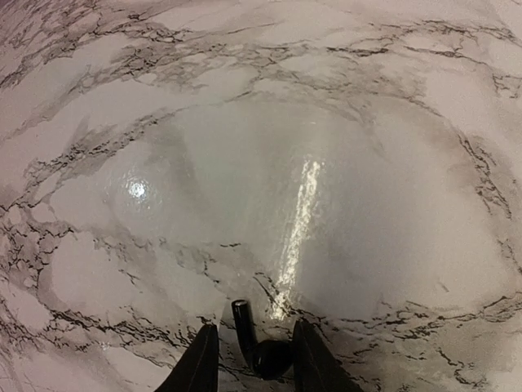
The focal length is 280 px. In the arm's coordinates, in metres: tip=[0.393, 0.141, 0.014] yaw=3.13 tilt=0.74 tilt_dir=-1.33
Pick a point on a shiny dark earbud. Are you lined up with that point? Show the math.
Shiny dark earbud: pixel (269, 358)
Going straight down, the gripper lands at: (259, 333)
Gap right in the picture ≈ 0.004 m
Gap up in the picture ≈ -0.009 m
Picture right, in the arm's axes = (cos(yaw), sin(yaw)) = (cos(3.13), sin(3.13)) = (-1.000, 0.012)
Picture up, in the arm's axes = (-sin(yaw), cos(yaw)) = (-0.012, -1.000)
Move = gap right × picture right + gap up × picture up = 0.004 × (-1.000, 0.012) + (-0.009) × (-0.012, -1.000) = (-0.004, 0.009) m
New position = tip + move = (0.393, 0.141) + (-0.004, 0.009) = (0.389, 0.150) m
Distance to move = √((-0.004)² + 0.009²) = 0.010 m
Lined up (within 0.02 m)? 0.010 < 0.02, so yes
